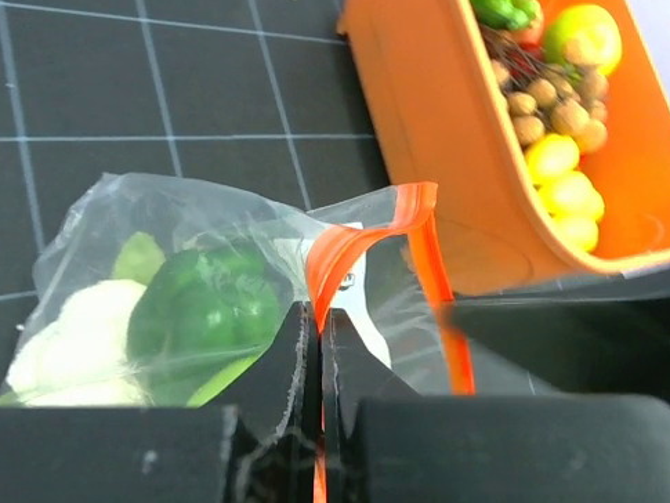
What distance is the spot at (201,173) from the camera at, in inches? Around 16.9 in.
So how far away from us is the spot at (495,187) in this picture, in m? 0.393 m or so.
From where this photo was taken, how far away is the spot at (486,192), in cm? Depth: 40.0 cm.
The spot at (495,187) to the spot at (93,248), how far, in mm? About 281 mm.
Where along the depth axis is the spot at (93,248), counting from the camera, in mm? That's 356 mm.
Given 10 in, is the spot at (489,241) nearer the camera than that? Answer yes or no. no
